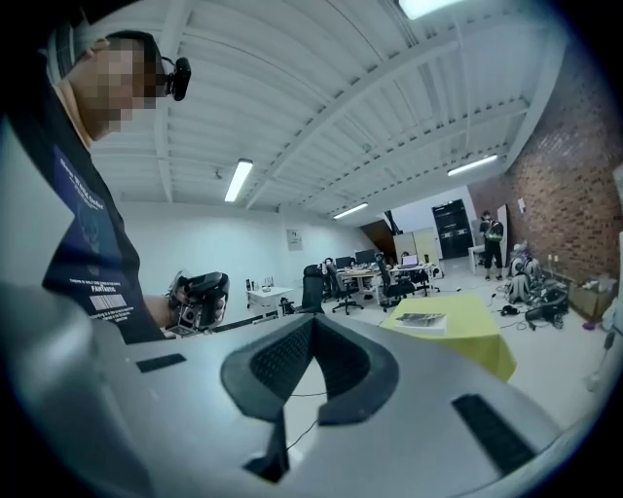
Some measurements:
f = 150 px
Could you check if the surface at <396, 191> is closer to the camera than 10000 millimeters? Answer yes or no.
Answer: Yes.
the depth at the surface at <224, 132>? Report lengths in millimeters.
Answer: 1488 millimeters.
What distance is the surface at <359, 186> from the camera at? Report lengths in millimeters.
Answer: 3626 millimeters.
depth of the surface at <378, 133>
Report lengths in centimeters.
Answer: 184.4 centimeters.
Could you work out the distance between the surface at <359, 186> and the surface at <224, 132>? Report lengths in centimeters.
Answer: 321.7 centimeters.
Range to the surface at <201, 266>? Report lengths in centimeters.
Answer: 257.4 centimeters.
